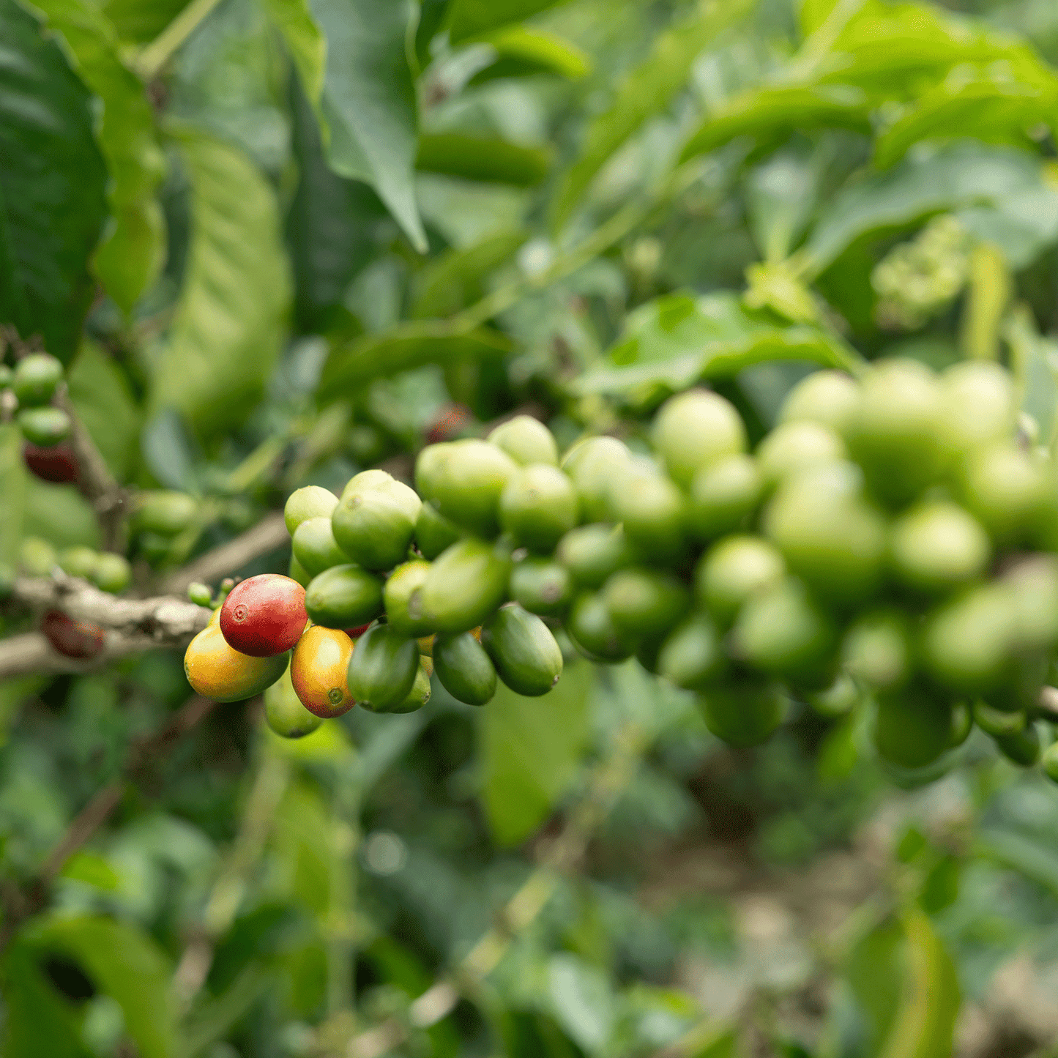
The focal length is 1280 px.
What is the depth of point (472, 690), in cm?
17.4
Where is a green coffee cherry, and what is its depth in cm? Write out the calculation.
Pixel: (899, 430)
Edge pixels: (898, 504), (899, 360)
Span in pixels = √((899 - 898)² + (504 - 360)²) = 144 px
Physical span ≈ 1.5 cm
Distance from the camera = focal length · physical span / span in pixels = 1280 · 1.5 / 144 = 13.3 cm
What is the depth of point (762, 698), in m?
0.155
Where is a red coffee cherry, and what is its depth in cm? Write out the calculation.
Pixel: (263, 615)
Edge pixels: (226, 641), (304, 589)
Span in pixels = √((304 - 226)² + (641 - 589)²) = 94 px
Physical span ≈ 1.3 cm
Distance from the camera = focal length · physical span / span in pixels = 1280 · 1.3 / 94 = 17.7 cm
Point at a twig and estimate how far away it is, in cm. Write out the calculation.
Pixel: (95, 478)
Edge pixels: (61, 385), (123, 553)
Span in pixels = √((123 - 61)² + (553 - 385)²) = 179 px
Physical span ≈ 4.3 cm
Distance from the camera = focal length · physical span / span in pixels = 1280 · 4.3 / 179 = 30.7 cm
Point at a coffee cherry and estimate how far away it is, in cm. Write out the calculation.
Pixel: (228, 668)
Edge pixels: (184, 657), (276, 679)
Span in pixels = √((276 - 184)² + (679 - 657)²) = 95 px
Physical span ≈ 1.3 cm
Distance from the camera = focal length · physical span / span in pixels = 1280 · 1.3 / 95 = 17.5 cm
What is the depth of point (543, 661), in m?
0.176
